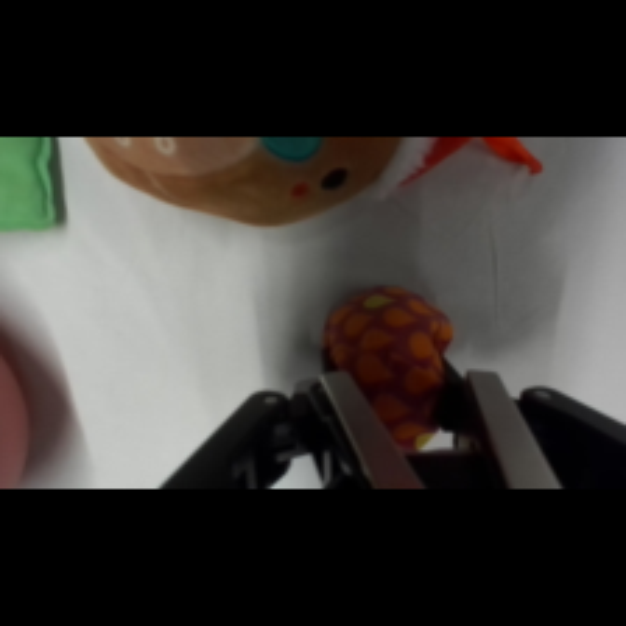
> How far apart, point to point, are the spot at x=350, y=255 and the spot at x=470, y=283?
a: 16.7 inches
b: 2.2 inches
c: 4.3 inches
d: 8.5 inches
b
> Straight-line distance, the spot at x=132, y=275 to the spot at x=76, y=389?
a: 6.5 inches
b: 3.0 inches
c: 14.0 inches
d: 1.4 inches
b
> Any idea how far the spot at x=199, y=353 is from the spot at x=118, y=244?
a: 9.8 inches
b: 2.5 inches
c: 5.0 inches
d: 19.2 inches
b
